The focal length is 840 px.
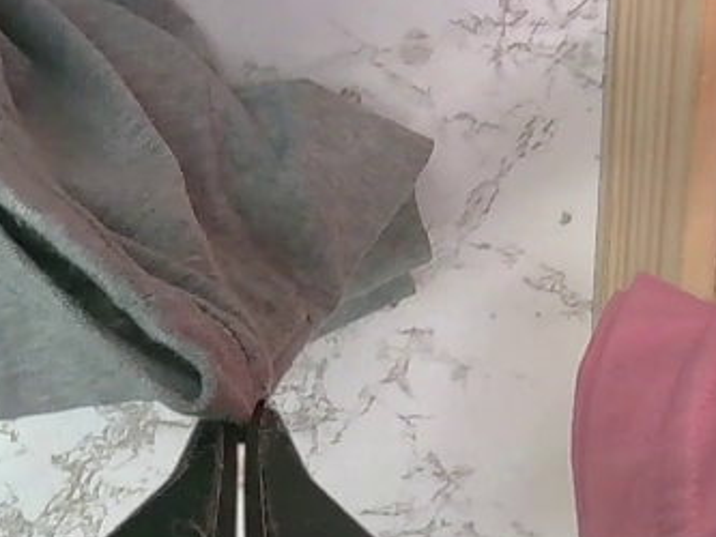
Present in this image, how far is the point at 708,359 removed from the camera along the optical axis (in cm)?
18.3

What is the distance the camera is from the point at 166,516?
0.091 meters

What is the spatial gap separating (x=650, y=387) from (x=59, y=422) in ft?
0.719

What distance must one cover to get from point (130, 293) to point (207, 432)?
4.2 centimetres

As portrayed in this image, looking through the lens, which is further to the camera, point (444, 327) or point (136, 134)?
point (444, 327)

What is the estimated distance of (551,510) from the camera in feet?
1.301

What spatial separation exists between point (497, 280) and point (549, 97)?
0.075 meters

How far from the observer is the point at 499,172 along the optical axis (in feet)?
1.131

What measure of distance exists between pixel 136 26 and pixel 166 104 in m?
0.027

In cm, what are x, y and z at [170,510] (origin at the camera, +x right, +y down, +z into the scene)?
(-2.2, 2.8, 9.4)

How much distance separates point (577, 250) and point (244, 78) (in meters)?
0.158

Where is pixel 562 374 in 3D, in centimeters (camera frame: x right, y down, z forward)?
(8.8, 4.7, 37.9)

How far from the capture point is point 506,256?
0.355 metres

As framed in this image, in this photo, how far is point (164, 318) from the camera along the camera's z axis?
0.153 metres

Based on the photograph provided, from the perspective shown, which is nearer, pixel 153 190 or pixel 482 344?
pixel 153 190

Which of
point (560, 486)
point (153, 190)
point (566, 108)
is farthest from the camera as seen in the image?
point (560, 486)

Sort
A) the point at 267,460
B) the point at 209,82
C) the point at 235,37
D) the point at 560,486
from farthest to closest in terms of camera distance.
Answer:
the point at 560,486, the point at 235,37, the point at 209,82, the point at 267,460

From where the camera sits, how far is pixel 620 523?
0.179 m

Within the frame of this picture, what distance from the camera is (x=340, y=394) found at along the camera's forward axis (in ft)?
1.136

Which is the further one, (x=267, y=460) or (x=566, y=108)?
(x=566, y=108)

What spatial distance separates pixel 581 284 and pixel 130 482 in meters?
0.206

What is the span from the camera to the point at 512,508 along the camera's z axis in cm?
38.9

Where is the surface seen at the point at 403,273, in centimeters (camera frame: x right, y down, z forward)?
(1.7, 0.2, 34.0)
